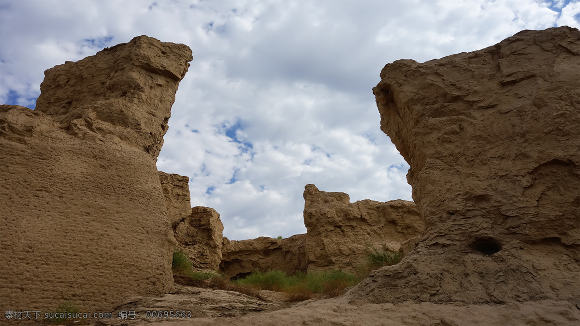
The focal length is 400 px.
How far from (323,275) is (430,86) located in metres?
5.80

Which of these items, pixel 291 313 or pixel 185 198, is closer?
pixel 291 313

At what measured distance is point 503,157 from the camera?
4848mm

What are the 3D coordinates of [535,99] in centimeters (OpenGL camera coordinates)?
(304, 79, -493)

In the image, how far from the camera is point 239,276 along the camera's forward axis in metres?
15.1

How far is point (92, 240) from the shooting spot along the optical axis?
5.00 metres

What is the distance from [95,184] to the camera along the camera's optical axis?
212 inches

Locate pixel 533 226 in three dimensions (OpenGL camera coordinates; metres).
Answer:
(2.65, -0.69, -4.33)

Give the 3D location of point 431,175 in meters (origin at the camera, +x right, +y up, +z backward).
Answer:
(1.86, -0.17, -5.25)

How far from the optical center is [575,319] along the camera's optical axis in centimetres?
346

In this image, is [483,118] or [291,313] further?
[483,118]

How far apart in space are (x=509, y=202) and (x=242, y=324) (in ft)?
10.6

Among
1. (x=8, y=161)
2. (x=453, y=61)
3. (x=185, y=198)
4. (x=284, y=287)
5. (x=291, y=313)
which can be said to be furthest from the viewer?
(x=185, y=198)

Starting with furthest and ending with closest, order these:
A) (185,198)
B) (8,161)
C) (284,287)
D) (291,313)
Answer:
(185,198), (284,287), (8,161), (291,313)

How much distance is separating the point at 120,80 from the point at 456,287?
6.09 m

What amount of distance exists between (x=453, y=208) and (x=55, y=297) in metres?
4.78

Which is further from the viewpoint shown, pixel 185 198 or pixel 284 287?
pixel 185 198

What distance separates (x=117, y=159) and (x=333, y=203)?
8.25 m

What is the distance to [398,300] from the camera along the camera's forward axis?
169 inches

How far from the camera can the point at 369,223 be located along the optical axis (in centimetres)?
1276

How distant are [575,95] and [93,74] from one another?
759 centimetres

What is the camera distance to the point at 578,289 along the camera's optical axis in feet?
12.3

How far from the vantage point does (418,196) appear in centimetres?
596
